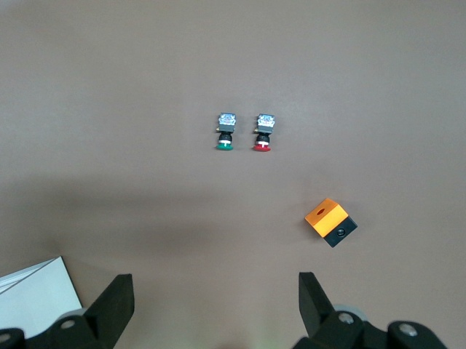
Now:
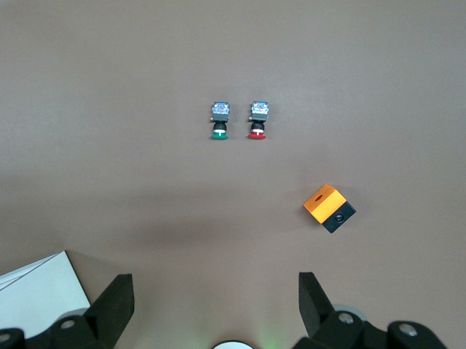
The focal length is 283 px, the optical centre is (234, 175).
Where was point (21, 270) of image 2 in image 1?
[15, 275]
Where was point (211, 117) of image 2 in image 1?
[217, 127]
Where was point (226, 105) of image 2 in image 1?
[232, 116]
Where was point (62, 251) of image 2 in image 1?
[59, 257]
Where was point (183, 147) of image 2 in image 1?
[188, 156]
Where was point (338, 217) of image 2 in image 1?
[340, 232]
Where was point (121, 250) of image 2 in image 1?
[120, 257]
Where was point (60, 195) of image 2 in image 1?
[60, 199]
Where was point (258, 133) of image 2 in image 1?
[263, 145]
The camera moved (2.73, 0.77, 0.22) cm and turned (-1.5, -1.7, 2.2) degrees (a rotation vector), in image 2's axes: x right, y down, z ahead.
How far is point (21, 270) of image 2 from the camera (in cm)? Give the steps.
Same point in image 1: (15, 275)
Lens distortion: small
Without the rotation = (15, 275) rotated by (1.5, 1.7, -2.2) degrees = (34, 273)
Disparity in x = 34 - 21 = 13 px
Pixels from centre = 34 - 234 = -200 px
Depth = (focal length * move right - pixels from centre * move ahead) / disparity = (283 * 2.73 - (-200) * 0.22) / 13 = (772.59 - (-44)) / 13 = 816.59 / 13 = 62.8 cm
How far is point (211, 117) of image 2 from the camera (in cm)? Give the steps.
Same point in image 1: (217, 127)
Lens distortion: small
Without the rotation = (217, 127) rotated by (1.5, 1.7, -2.2) degrees = (223, 120)
Disparity in x = 223 - 211 = 12 px
Pixels from centre = 223 - 234 = -11 px
Depth = (focal length * move right - pixels from centre * move ahead) / disparity = (283 * 2.73 - (-11) * 0.22) / 12 = (772.59 - (-2.42)) / 12 = 775.01 / 12 = 64.6 cm
